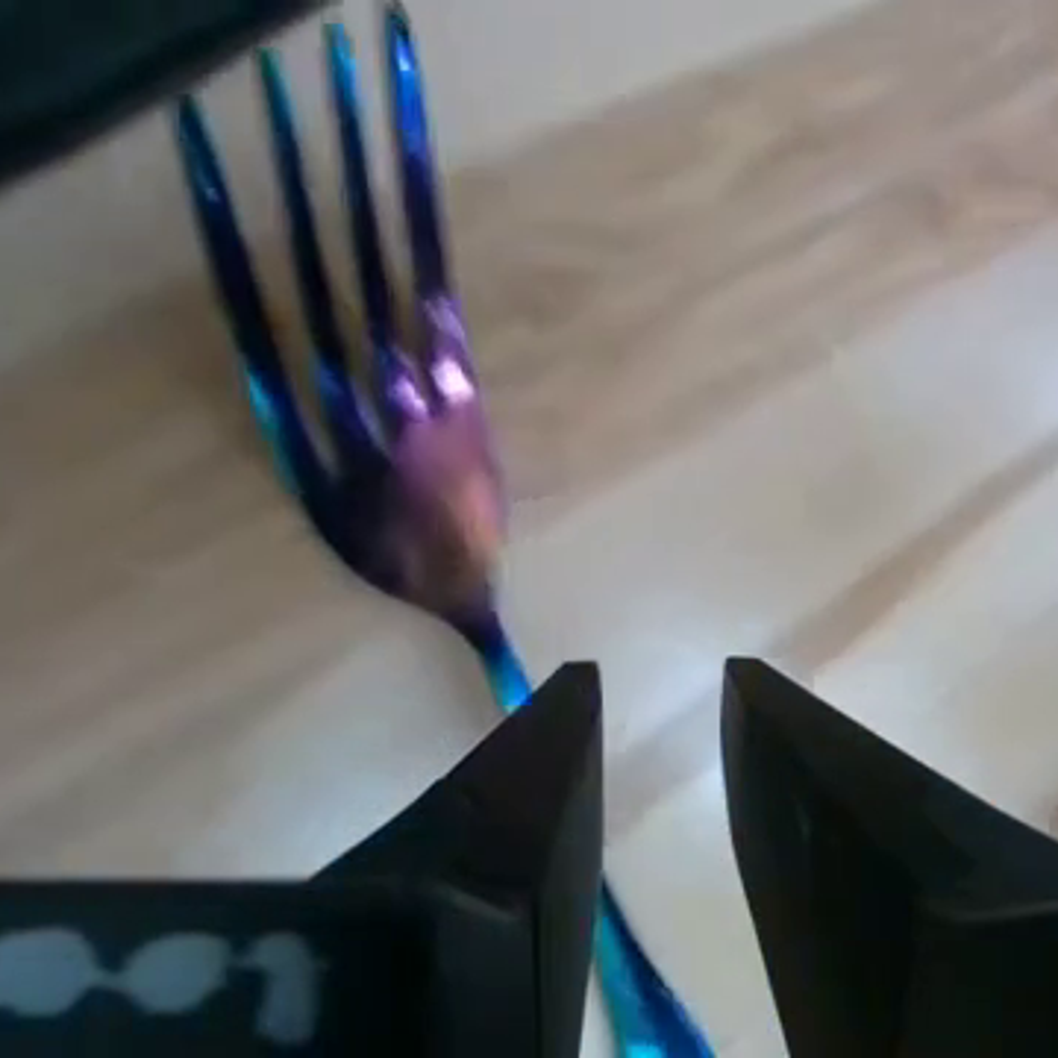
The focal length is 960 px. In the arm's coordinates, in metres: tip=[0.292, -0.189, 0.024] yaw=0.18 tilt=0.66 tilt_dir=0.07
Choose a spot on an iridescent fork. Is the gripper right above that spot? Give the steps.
Iridescent fork: at (398, 495)
Where the gripper would land: (518, 602)
Offset right in the picture: about -0.017 m
Offset up in the picture: about 0.020 m
Picture right, in the arm's axes = (cos(yaw), sin(yaw)) = (cos(0.18), sin(0.18)) = (0.984, 0.179)
Picture up, in the arm's axes = (-sin(yaw), cos(yaw)) = (-0.179, 0.984)
Move = offset right * picture right + offset up * picture up = -0.017 * (0.984, 0.179) + 0.020 * (-0.179, 0.984) = (-0.020, 0.017) m
Goal = tip + move = (0.292, -0.189) + (-0.020, 0.017) = (0.272, -0.172) m
Length of the move = sqrt((-0.020)^2 + 0.017^2) = 0.026 m
Lined up (within 0.02 m)? 0.026 >= 0.02, so no
